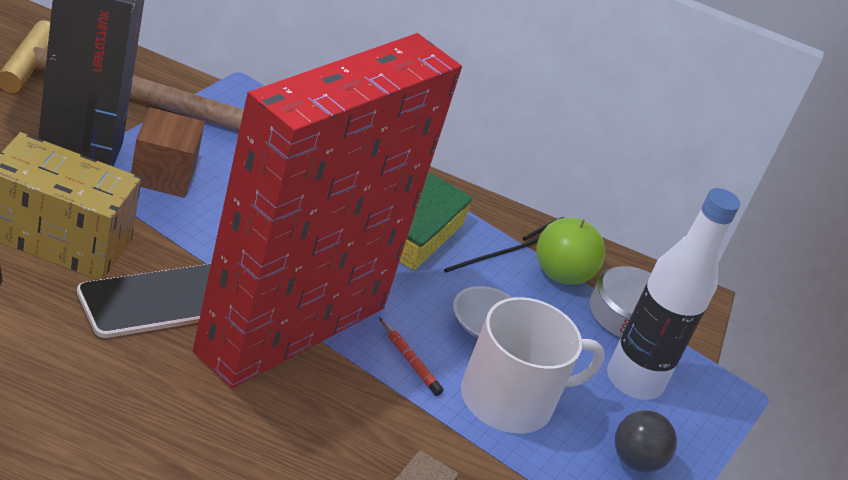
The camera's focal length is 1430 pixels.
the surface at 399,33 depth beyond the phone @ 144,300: 0.61 metres
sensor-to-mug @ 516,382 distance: 1.27 metres
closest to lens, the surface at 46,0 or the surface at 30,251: The surface at 30,251
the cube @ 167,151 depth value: 1.41 metres
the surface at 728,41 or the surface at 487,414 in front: The surface at 487,414
